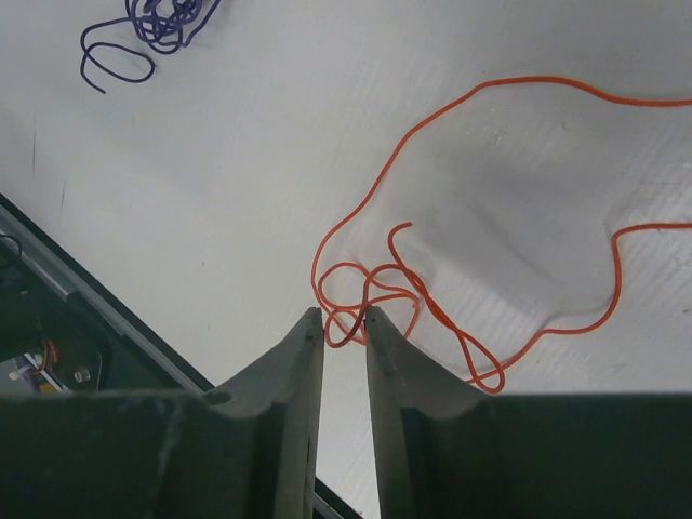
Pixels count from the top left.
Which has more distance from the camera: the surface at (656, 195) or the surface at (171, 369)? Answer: Of the surface at (171, 369) and the surface at (656, 195), the more remote from the camera is the surface at (171, 369).
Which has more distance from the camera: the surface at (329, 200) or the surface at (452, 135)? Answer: Of the surface at (452, 135) and the surface at (329, 200), the more remote from the camera is the surface at (329, 200).
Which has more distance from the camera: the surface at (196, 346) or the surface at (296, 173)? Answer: Of the surface at (296, 173) and the surface at (196, 346), the more remote from the camera is the surface at (196, 346).
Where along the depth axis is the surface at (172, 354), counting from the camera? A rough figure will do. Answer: The range from the camera to the surface at (172, 354) is 31cm.
